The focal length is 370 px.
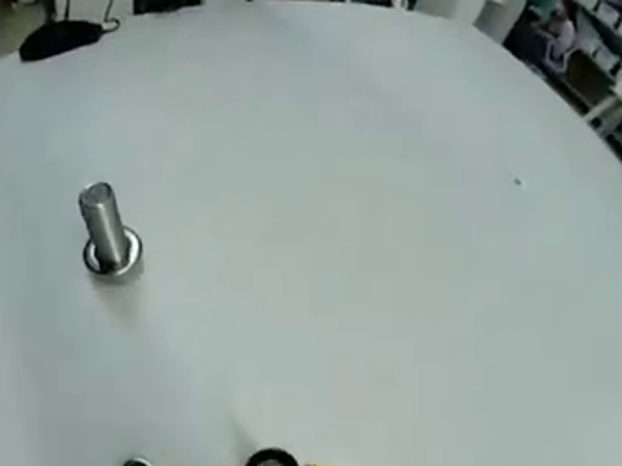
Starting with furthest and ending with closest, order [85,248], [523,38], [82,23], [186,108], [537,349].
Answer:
[523,38] → [82,23] → [186,108] → [537,349] → [85,248]

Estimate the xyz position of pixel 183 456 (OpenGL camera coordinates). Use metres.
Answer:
(-0.064, -0.114, -0.160)

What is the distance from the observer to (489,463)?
0.651ft

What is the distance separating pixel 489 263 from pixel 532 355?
0.287ft

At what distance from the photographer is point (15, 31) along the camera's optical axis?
2.031m

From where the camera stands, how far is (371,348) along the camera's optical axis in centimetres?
22.7

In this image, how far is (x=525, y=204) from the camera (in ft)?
1.255

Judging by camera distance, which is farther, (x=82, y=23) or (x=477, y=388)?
(x=82, y=23)

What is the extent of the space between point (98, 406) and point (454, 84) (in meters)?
0.598

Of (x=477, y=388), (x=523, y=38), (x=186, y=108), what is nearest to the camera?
(x=477, y=388)

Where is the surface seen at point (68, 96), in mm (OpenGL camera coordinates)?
(-239, 156, -313)

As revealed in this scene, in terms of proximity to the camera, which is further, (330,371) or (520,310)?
(520,310)

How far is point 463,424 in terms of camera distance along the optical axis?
21.1cm

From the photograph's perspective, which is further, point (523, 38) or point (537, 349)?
point (523, 38)

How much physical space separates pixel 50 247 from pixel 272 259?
15.4 centimetres

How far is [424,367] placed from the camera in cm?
22.9

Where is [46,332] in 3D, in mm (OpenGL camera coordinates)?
(-156, -53, -177)

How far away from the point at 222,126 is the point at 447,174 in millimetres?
221

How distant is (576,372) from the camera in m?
0.266

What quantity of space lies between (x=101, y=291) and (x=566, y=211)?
1.697 ft

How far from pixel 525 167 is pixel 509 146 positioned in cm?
3.9

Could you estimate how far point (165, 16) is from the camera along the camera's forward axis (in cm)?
46.6

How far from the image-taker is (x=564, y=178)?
47.5 centimetres
